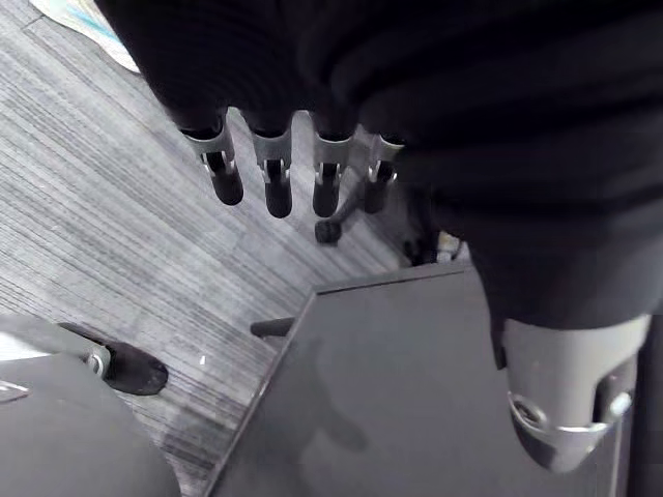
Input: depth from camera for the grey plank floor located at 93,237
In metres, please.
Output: 0.517 m.
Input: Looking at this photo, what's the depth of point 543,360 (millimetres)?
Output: 65 mm.
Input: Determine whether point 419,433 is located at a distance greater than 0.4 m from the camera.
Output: Nope.
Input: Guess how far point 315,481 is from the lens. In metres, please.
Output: 0.260 m.
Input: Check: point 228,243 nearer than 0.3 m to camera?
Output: Nope.
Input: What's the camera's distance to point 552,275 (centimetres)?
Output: 5.4 cm.
